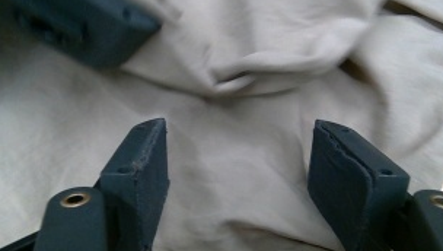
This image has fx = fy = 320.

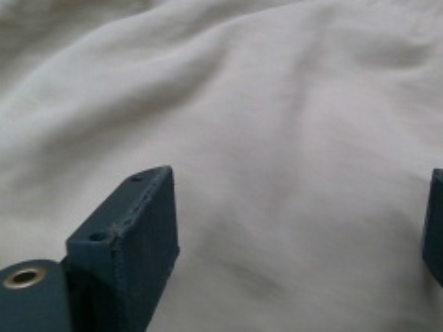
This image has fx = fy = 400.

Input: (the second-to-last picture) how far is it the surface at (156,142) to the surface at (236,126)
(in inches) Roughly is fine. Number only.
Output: 1
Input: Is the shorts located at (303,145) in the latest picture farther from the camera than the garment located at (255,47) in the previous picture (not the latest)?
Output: Yep
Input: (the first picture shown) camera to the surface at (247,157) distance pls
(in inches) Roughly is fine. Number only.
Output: 4
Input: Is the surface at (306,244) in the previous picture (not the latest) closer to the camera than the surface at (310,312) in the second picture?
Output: Yep
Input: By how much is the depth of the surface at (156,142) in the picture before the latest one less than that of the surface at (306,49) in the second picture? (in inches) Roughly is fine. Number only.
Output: 3
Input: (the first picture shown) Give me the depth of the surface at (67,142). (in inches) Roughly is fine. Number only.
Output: 4
